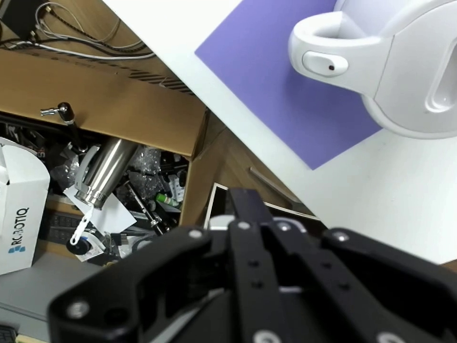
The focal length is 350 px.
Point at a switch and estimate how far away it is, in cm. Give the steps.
Position in the image: (324, 64)
Endpoints: (302, 61), (347, 68)
Span in pixels = √((347 - 302)² + (68 - 61)²) = 46 px
Actual span ≈ 3.7 cm
Distance from the camera = focal length × actual span / span in pixels = 350 × 3.7 / 46 = 28.2 cm
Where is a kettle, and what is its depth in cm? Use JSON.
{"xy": [412, 85], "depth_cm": 27.4}
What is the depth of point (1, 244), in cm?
103.0
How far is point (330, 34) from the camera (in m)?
0.373
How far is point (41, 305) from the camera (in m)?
1.081
